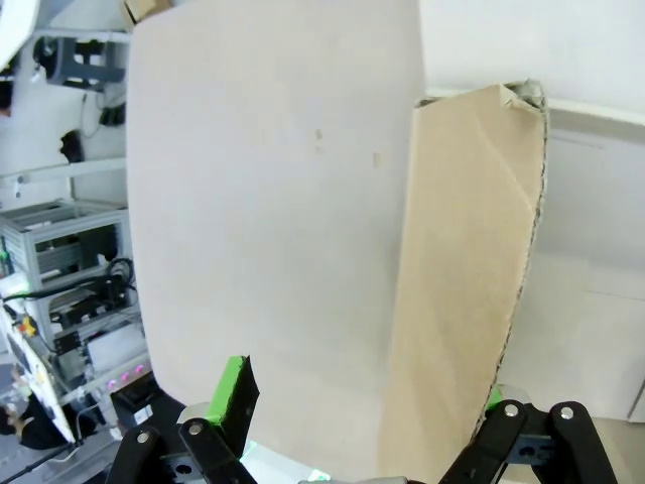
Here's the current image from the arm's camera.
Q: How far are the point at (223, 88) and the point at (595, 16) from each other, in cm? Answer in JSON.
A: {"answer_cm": 34.5}
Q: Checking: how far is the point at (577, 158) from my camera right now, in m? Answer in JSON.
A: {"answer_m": 0.221}
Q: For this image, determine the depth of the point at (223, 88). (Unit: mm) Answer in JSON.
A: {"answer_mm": 357}
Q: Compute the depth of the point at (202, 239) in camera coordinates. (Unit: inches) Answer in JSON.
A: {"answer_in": 16.7}
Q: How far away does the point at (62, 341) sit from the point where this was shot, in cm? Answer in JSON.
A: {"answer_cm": 138.6}
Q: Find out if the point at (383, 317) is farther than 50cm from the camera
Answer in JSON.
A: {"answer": false}
